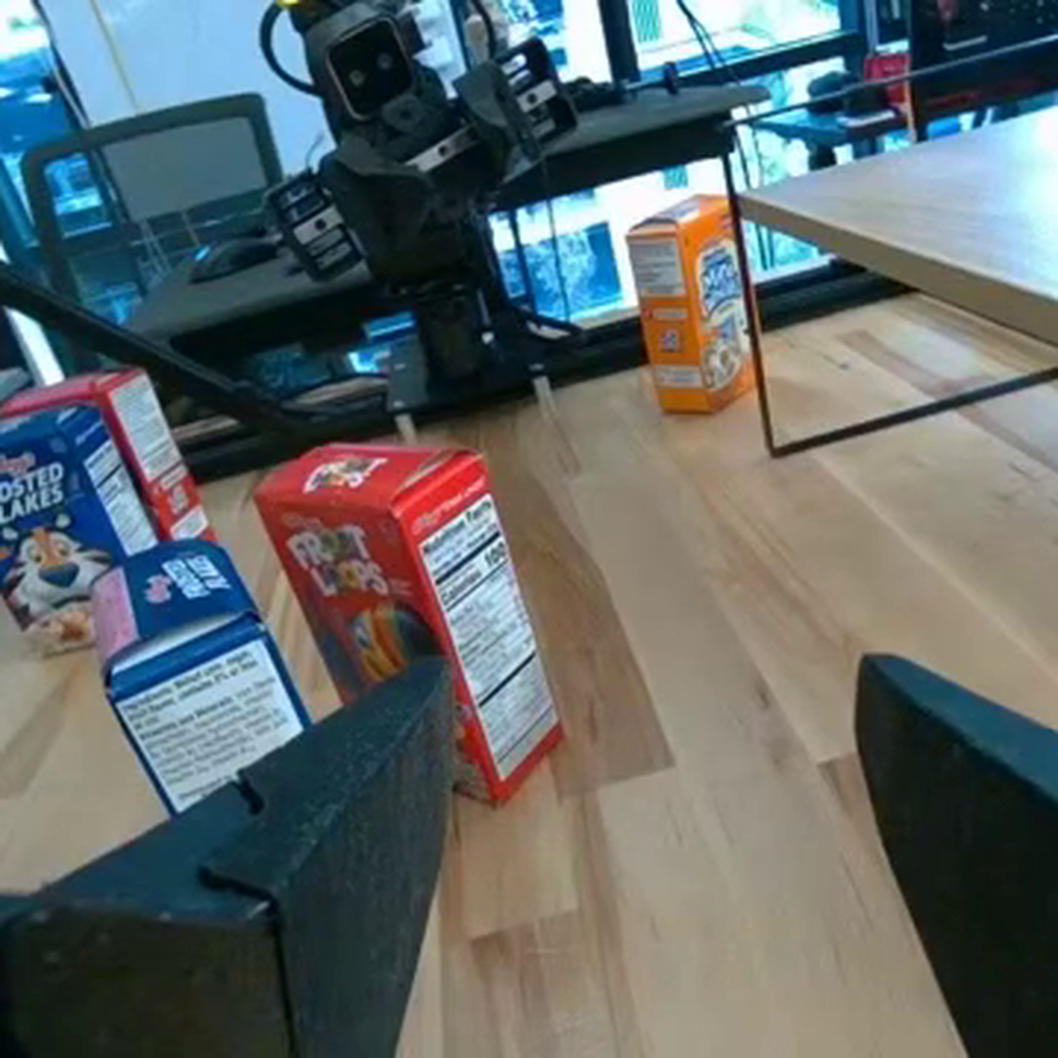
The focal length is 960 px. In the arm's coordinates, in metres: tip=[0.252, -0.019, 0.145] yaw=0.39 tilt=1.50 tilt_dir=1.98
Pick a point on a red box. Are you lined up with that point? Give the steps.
Red box: pixel (377, 512)
Going straight down, the gripper lands: below the image
Offset right in the image ≈ -0.081 m
Offset up in the image ≈ 0.173 m
Image right, in the arm's axes = (cos(yaw), sin(yaw)) = (cos(0.39), sin(0.39)) = (0.925, 0.380)
Image up, in the arm's axes = (-sin(yaw), cos(yaw)) = (-0.380, 0.925)
Move = offset right × image right + offset up × image up = -0.081 × (0.925, 0.380) + 0.173 × (-0.380, 0.925) = (-0.141, 0.129) m
Goal = tip + move = (0.252, -0.019) + (-0.141, 0.129) = (0.111, 0.110) m
Distance to move = √((-0.141)² + 0.129²) = 0.191 m
Lined up (within 0.02 m)? 0.191 ≥ 0.02, so no
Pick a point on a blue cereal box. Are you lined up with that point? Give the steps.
Blue cereal box: pixel (210, 709)
Going straight down, the gripper lands: below the image
Offset right in the image ≈ -0.117 m
Offset up in the image ≈ 0.105 m
Image right, in the arm's axes = (cos(yaw), sin(yaw)) = (cos(0.39), sin(0.39)) = (0.925, 0.380)
Image up, in the arm's axes = (-sin(yaw), cos(yaw)) = (-0.380, 0.925)
Move = offset right × image right + offset up × image up = -0.117 × (0.925, 0.380) + 0.105 × (-0.380, 0.925) = (-0.148, 0.053) m
Goal = tip + move = (0.252, -0.019) + (-0.148, 0.053) = (0.104, 0.034) m
Distance to move = √((-0.148)² + 0.053²) = 0.157 m
Lined up (within 0.02 m)? 0.157 ≥ 0.02, so no
